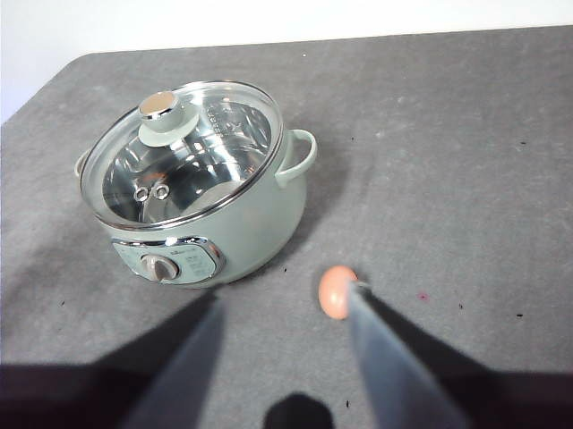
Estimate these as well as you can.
> Does the pot near <232, 237> have to be pushed rightward to align with the gripper, assuming the gripper remains in place?
yes
> In what sideways direction, relative to this photo, does the egg near <333, 292> have to be moved to line up with the gripper?
left
